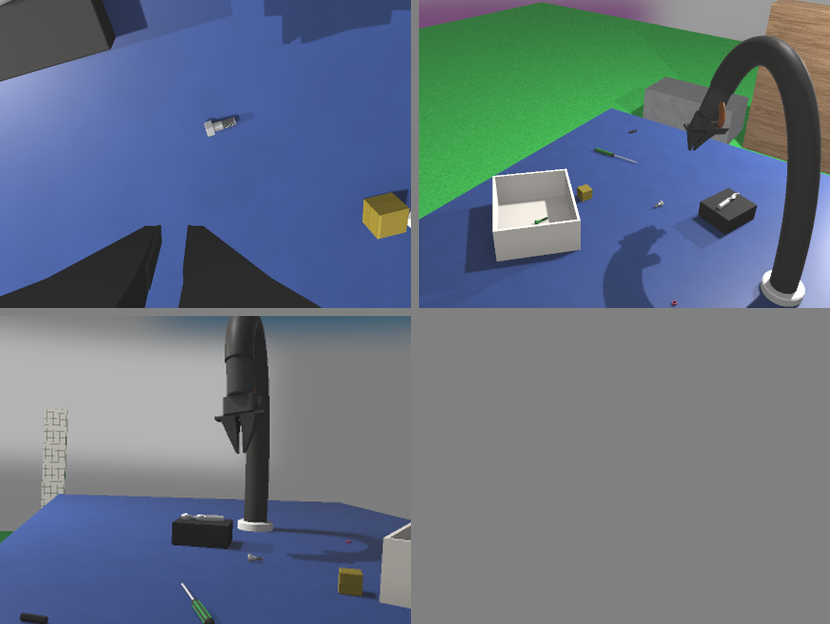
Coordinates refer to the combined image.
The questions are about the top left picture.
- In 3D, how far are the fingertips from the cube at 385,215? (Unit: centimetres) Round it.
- about 30 centimetres
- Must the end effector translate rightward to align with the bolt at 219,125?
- yep
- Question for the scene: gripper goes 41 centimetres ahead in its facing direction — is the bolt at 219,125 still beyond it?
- nope
